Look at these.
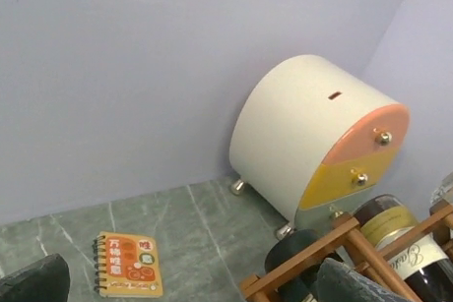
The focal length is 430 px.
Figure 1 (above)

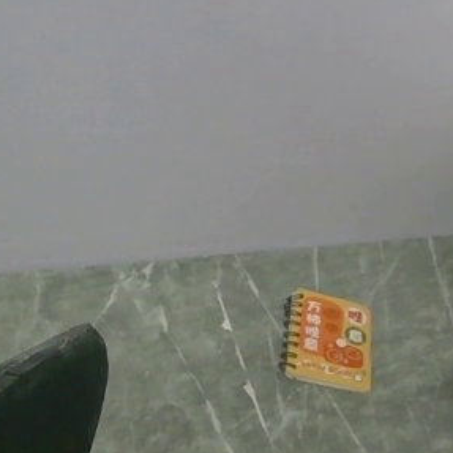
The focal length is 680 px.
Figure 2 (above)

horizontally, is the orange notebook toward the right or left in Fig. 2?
right
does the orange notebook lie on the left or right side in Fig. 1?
left
